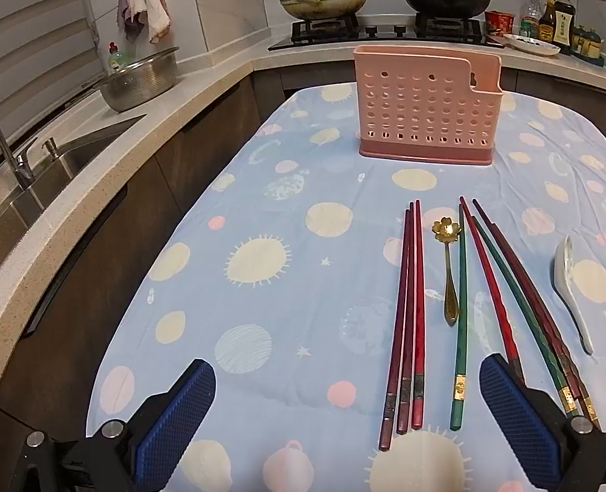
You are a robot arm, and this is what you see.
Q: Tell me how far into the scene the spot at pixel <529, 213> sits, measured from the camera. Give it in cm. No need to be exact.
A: 30 centimeters.
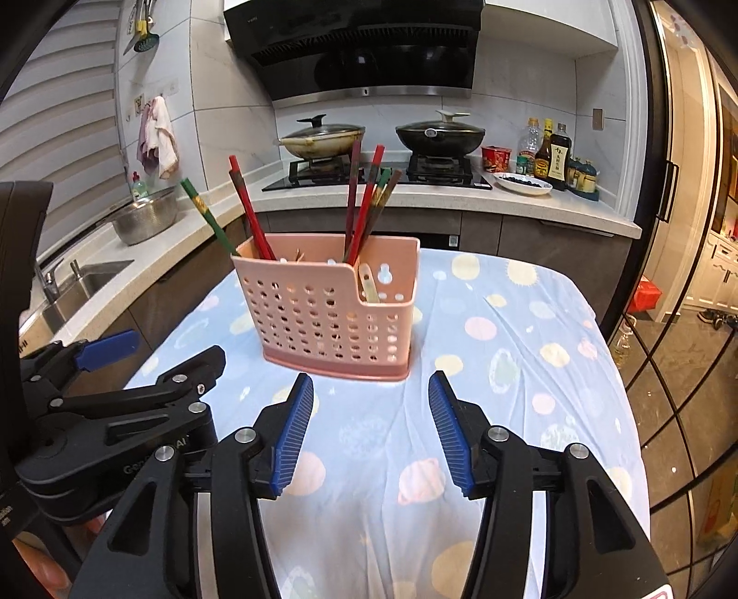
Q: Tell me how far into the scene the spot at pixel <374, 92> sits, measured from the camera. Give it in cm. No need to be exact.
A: 96 centimeters.
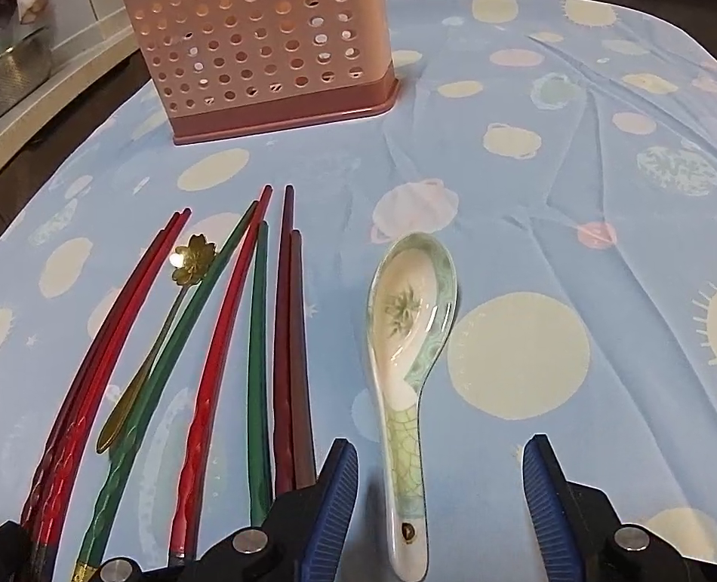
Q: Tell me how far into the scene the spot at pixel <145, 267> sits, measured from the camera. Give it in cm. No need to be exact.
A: 24 centimeters.
